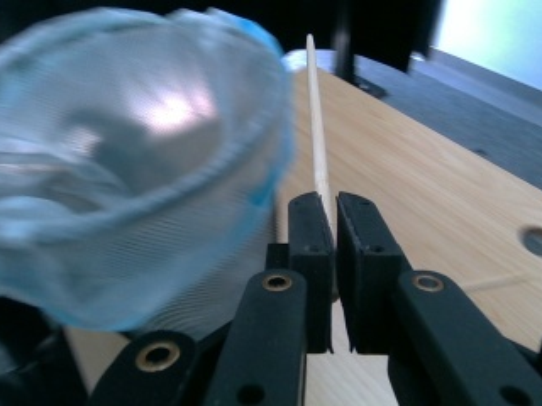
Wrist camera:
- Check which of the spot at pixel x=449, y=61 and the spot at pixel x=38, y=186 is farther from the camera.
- the spot at pixel x=449, y=61
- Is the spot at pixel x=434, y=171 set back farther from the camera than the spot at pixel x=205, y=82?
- yes
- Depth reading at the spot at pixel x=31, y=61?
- 31.1 cm
